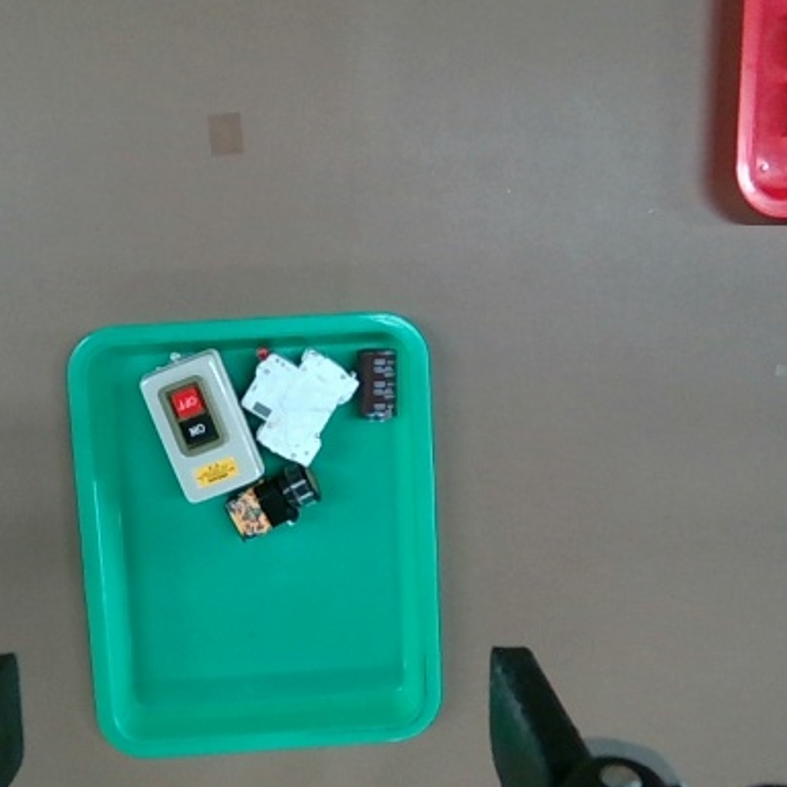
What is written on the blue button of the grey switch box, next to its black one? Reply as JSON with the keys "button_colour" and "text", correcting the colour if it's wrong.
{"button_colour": "red", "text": "OFF"}
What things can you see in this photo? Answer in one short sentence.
I can see a green tray holding a grey switch box, white circuit-breaker-like parts, a dark cylindrical part and a black and orange part, plus part of a red tray and dark gripper fingers.
Does the grey switch box seen at (x=195, y=425) lie closer than 0.2 m to the tips of the claw? (Y/N)
N
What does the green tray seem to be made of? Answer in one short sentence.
It seems to be made of smooth, shiny plastic.
